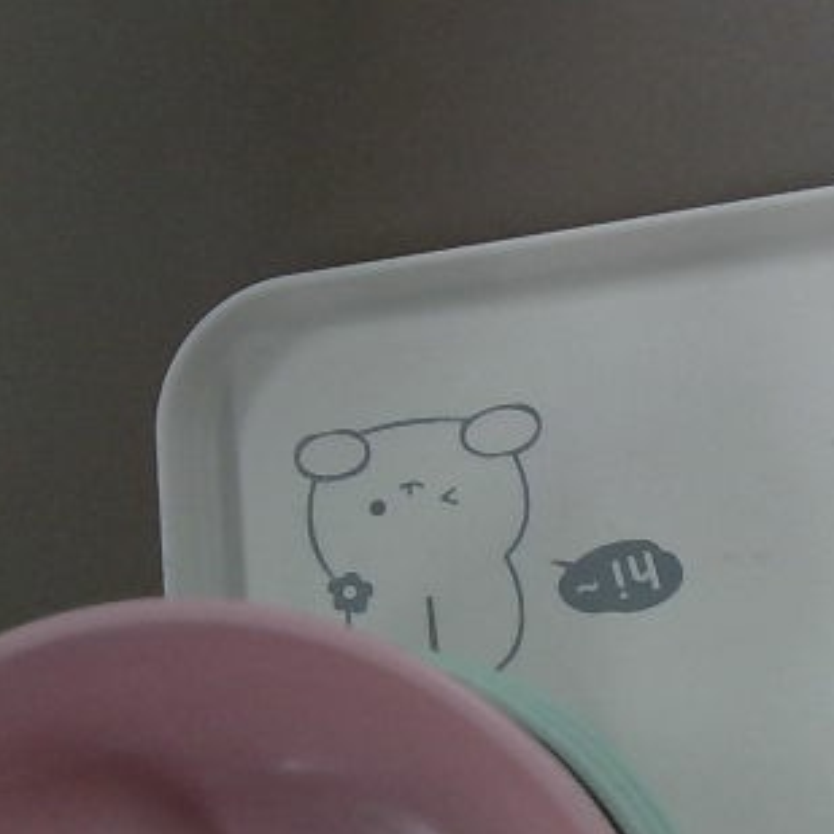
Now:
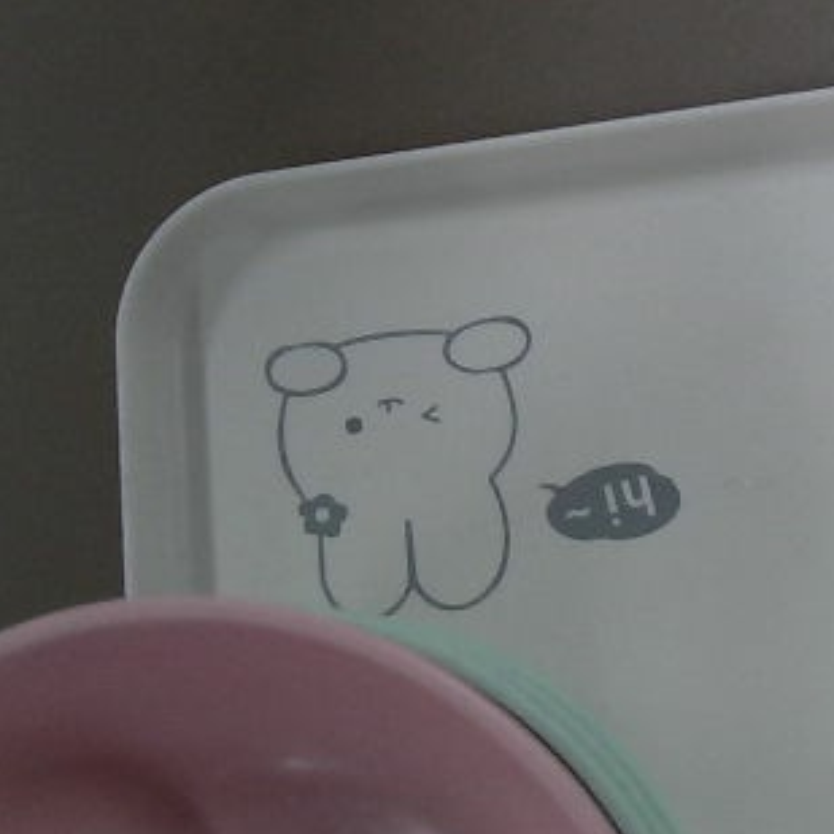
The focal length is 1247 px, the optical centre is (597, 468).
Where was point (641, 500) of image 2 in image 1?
[646, 575]
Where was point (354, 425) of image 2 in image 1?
[378, 507]
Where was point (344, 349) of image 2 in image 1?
[367, 436]
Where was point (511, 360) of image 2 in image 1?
[523, 444]
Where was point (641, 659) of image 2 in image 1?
[649, 725]
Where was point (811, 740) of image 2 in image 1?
[809, 800]
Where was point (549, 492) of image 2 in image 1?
[560, 568]
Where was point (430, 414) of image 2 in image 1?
[448, 496]
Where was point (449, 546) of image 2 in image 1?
[469, 620]
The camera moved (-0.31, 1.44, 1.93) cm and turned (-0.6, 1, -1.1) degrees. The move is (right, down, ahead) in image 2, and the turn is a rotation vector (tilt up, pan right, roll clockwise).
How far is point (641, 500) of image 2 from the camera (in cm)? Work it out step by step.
In image 1: (646, 575)
Lens distortion: small
Corrected for the turn = (646, 575) rotated by (0.6, -1, 1.1) degrees = (622, 563)
Parallax in y = 563 - 500 = 63 px
Pixels from centre = 563 - 468 = 95 px
Depth = (focal length · move down - pixels from centre · move ahead) / parallax = (1247 · 1.44 - 95 · 1.93) / 63 = (1795.68 - 183.35) / 63 = 1612.33 / 63 = 25.6 cm
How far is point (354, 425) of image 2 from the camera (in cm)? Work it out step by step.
In image 1: (378, 507)
Lens distortion: small
Corrected for the turn = (378, 507) rotated by (0.6, -1, 1.1) degrees = (355, 490)
Parallax in y = 490 - 425 = 65 px
Pixels from centre = 490 - 468 = 22 px
Depth = (focal length · move down - pixels from centre · move ahead) / parallax = (1247 · 1.44 - 22 · 1.93) / 65 = (1795.68 - 42.46) / 65 = 1753.22 / 65 = 27.0 cm
